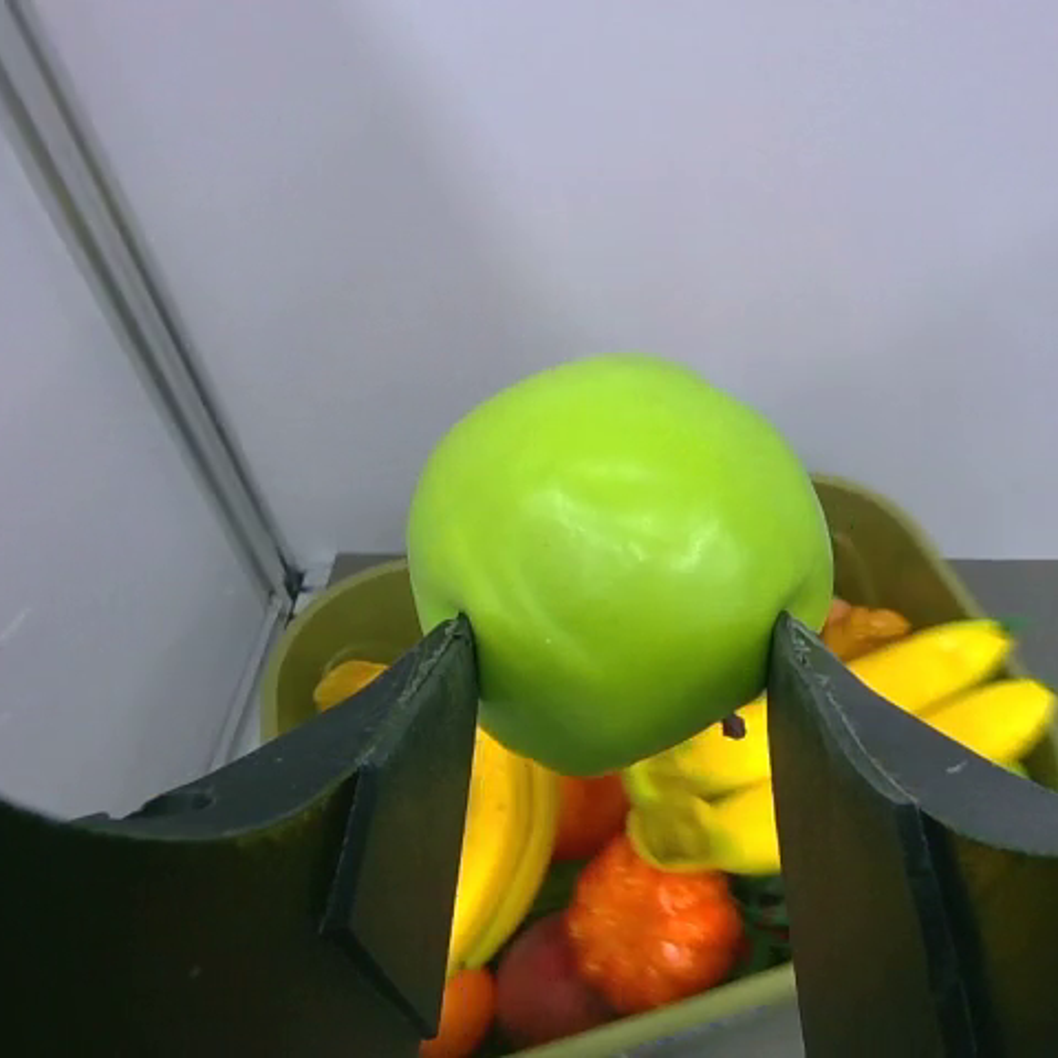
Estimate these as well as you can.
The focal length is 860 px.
With a depth crop keeping only points farther than some threshold, which of the glossy round green plastic apple at [620, 527] or the yellow fruit at [940, 662] could be kept while the other is removed?
A. the glossy round green plastic apple
B. the yellow fruit
Answer: B. the yellow fruit
Which half of the photo should I crop off to remove the yellow fruit at [940, 662], left or right?
A. right
B. left
Answer: A. right
Which should a helper touch first if told to work through the objects from left to right in this photo, the glossy round green plastic apple at [620, 527] or the yellow fruit at [940, 662]?
A. the glossy round green plastic apple
B. the yellow fruit
Answer: A. the glossy round green plastic apple
Suppose someone stood far beyond both objects, looking straight back toward the camera. Which would be nearer to them, the yellow fruit at [940, 662] or the glossy round green plastic apple at [620, 527]?
A. the yellow fruit
B. the glossy round green plastic apple
Answer: A. the yellow fruit
